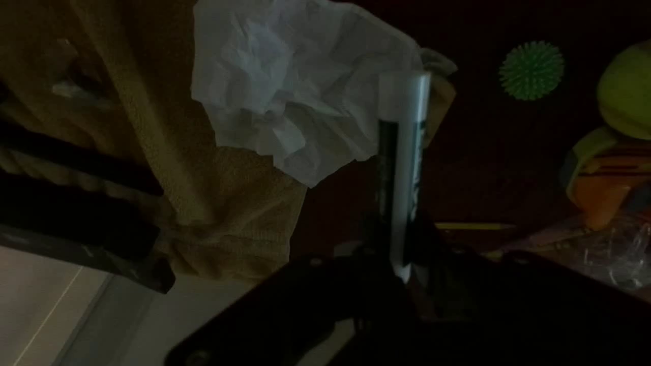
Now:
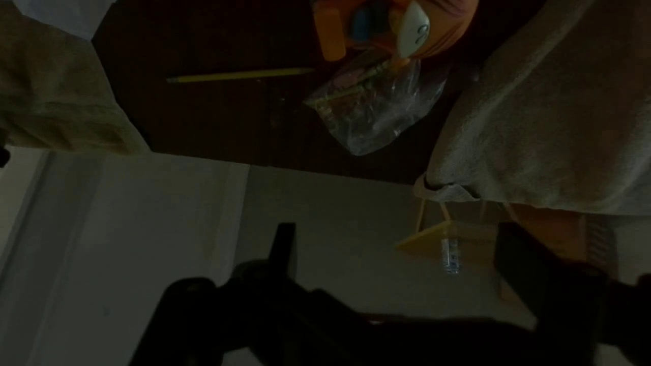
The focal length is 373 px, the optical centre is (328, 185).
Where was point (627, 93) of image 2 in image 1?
out of view
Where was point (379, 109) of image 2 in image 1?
[592, 271]
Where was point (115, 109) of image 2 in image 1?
[285, 245]
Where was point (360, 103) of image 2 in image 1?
[562, 263]
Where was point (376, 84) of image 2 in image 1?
[584, 245]
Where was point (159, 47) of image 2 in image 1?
[369, 196]
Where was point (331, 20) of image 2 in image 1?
[615, 193]
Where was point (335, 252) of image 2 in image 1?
out of view
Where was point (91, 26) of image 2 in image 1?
[321, 176]
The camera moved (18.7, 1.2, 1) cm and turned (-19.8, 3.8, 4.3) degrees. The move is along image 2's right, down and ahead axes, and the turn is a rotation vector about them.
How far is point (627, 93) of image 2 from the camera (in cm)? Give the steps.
Same point in image 1: out of view, so can't triangulate
Depth by eye ≈ 35.8 cm
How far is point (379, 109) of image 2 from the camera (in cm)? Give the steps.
Same point in image 1: (592, 271)
Lens distortion: small
Corrected for the turn = (592, 271) rotated by (19.8, -3.8, -4.3) degrees = (555, 122)
Disparity in x = 555 - 379 = 176 px
Pixels from centre = 555 - 328 = 227 px
Depth = (focal length × move right - pixels from centre × move ahead) / disparity = (373 × 18.7 - 227 × 1) / 176 = (6975.1 - 227) / 176 = 6748.1 / 176 = 38.3 cm
